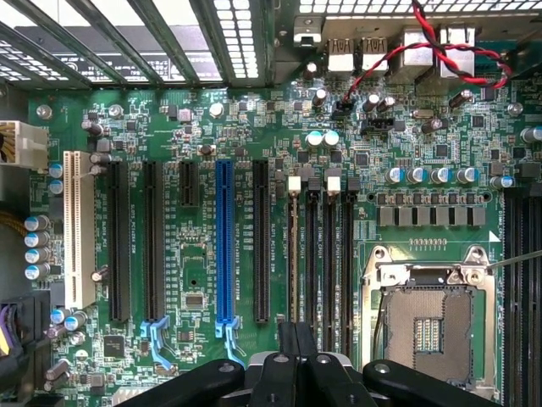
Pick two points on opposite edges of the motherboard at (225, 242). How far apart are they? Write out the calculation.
Real size ~ 27.0 cm
Edges: (28, 245), (503, 240)
Size in the image = sqrt((503 - 28)**2 + (245 - 240)**2) = 475 px
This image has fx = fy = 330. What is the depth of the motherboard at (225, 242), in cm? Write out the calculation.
Distance = focal length * real size / size in the image = 330 * 27.0 / 475 = 18.8 cm
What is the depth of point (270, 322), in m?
0.193
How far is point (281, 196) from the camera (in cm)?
19.2
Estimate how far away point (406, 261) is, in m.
0.192
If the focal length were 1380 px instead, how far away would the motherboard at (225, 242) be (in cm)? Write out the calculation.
Distance = focal length * real size / size in the image = 1380 * 27.0 / 475 = 78.4 cm
